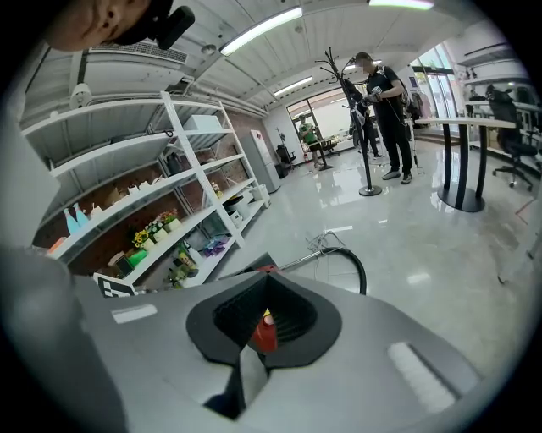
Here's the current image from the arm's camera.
Comparing the spot at pixel [229, 183] with the spot at pixel [279, 208], the object at greater depth is the spot at pixel [229, 183].
In this image, the depth of the spot at pixel [319, 264] is roughly 82 cm.
From the lens, the spot at pixel [218, 221] is about 151 cm away.
The z-distance from the camera to the spot at pixel [228, 266] is 119 cm.
